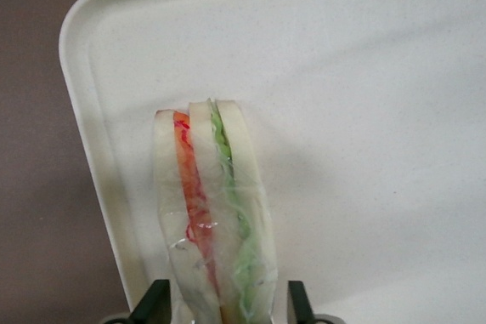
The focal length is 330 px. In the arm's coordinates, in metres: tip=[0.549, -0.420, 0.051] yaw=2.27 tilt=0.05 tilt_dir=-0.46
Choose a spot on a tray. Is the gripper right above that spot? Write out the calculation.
Tray: pixel (388, 150)
Where the gripper would land: (230, 294)
Gap right in the image ≈ 0.091 m
Gap up in the image ≈ 0.067 m
Image right, in the arm's axes = (cos(yaw), sin(yaw)) = (cos(2.27), sin(2.27)) = (-0.644, 0.765)
Image up, in the arm's axes = (-sin(yaw), cos(yaw)) = (-0.765, -0.644)
Move = gap right · image right + gap up · image up = 0.091 · (-0.644, 0.765) + 0.067 · (-0.765, -0.644) = (-0.110, 0.026) m
Goal = tip + move = (0.549, -0.420) + (-0.110, 0.026) = (0.439, -0.394) m
Distance to move = √((-0.110)² + 0.026²) = 0.113 m
Lined up (within 0.02 m)? 0.113 ≥ 0.02, so no
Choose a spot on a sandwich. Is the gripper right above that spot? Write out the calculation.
Sandwich: pixel (214, 227)
Where the gripper would land: (230, 294)
Gap right in the image ≈ -0.005 m
Gap up in the image ≈ 0.037 m
Image right, in the arm's axes = (cos(yaw), sin(yaw)) = (cos(2.27), sin(2.27)) = (-0.644, 0.765)
Image up, in the arm's axes = (-sin(yaw), cos(yaw)) = (-0.765, -0.644)
Move = gap right · image right + gap up · image up = -0.005 · (-0.644, 0.765) + 0.037 · (-0.765, -0.644) = (-0.025, -0.028) m
Goal = tip + move = (0.549, -0.420) + (-0.025, -0.028) = (0.524, -0.448) m
Distance to move = √((-0.025)² + (-0.028)²) = 0.038 m
Lined up (within 0.02 m)? 0.038 ≥ 0.02, so no
